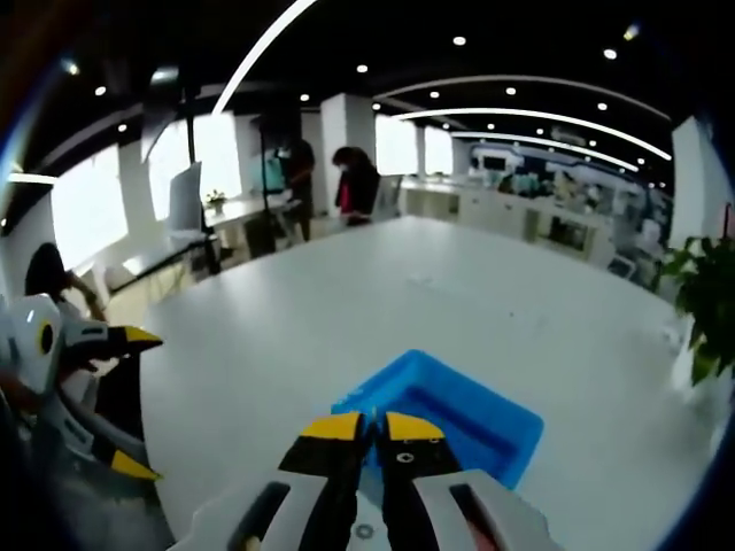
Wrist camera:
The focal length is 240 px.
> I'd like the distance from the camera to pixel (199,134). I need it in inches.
96.2 inches
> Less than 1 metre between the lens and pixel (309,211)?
No
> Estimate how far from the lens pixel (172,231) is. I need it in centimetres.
68.1 centimetres
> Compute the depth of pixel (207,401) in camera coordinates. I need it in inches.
10.0 inches
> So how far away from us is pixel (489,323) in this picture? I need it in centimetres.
39.0 centimetres
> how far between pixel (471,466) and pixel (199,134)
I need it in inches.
173.7 inches
